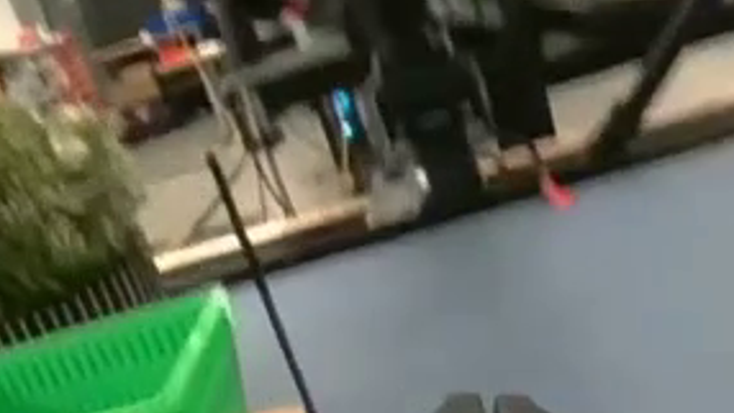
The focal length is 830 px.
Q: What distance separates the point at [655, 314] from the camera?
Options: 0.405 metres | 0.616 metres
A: 0.405 metres
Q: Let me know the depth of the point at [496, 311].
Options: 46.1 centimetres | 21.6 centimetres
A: 46.1 centimetres
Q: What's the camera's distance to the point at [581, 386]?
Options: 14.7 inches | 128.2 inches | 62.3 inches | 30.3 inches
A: 14.7 inches
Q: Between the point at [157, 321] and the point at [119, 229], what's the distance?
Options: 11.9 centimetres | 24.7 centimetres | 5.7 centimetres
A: 11.9 centimetres
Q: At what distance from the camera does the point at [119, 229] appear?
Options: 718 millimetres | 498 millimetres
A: 498 millimetres
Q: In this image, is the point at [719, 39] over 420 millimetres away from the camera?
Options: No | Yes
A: Yes
